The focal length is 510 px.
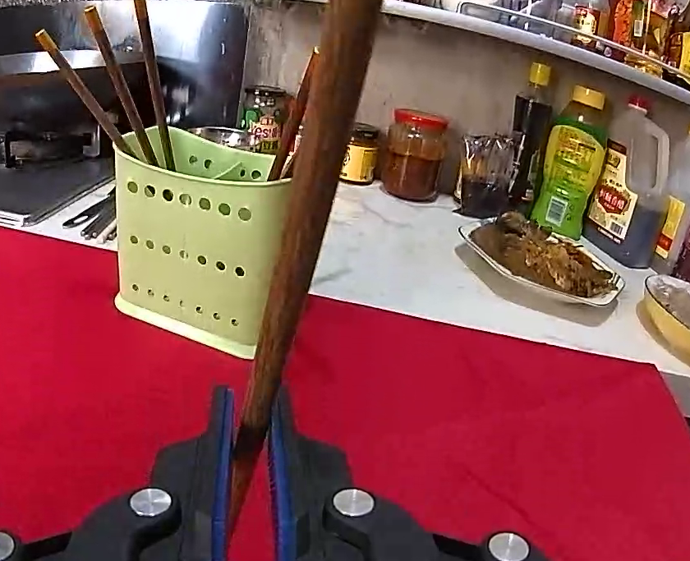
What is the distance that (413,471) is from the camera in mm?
291

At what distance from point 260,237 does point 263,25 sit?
581mm

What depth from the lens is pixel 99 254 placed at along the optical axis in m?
0.44

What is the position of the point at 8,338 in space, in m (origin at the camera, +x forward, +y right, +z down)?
(0.307, -0.241, 0.044)

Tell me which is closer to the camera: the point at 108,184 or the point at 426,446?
the point at 426,446

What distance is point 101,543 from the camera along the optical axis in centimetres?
6.2

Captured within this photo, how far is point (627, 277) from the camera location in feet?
2.25

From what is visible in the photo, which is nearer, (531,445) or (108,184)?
(531,445)

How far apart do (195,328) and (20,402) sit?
0.14m

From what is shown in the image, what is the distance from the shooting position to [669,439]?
0.35 meters

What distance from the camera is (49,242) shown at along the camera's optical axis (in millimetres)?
438

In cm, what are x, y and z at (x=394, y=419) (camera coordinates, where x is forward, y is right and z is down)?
(33.0, 3.5, 9.2)

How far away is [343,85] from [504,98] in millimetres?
791

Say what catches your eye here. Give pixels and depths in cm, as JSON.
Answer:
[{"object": "like chopstick", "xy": [324, 144], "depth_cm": 6.8}]

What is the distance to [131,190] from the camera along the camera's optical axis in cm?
32.4

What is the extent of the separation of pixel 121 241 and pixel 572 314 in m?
0.46

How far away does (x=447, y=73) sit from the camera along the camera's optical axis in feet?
2.47
